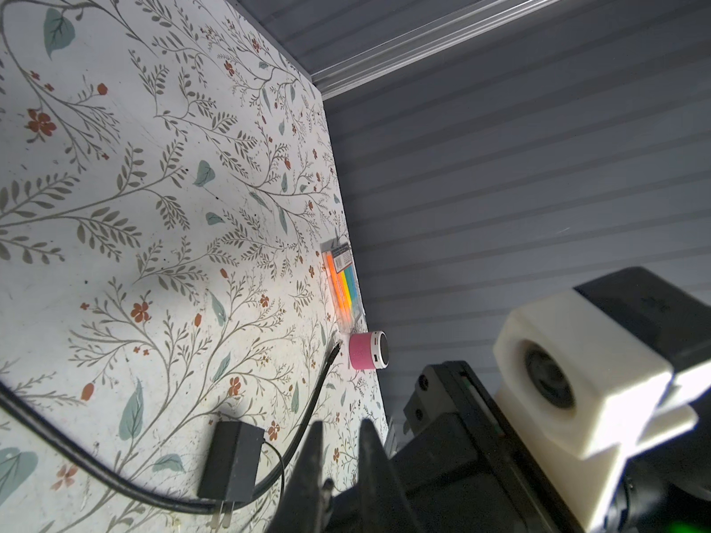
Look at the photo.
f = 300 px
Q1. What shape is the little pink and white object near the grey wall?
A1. a short cylinder

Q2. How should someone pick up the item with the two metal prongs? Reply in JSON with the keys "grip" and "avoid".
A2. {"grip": "hold the black plastic body by its sides", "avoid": "touching the metal prongs or yanking the cord"}

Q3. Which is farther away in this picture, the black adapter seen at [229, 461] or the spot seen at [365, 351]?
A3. The spot seen at [365, 351]

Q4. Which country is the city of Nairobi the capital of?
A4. Nairobi is the capital of Kenya.

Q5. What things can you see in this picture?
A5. There is a black power adapter, a thick black cable, a pink and white cylinder, a clear pack of colourful items, and parts of a black and white robot on a floral surface by a grey wall.

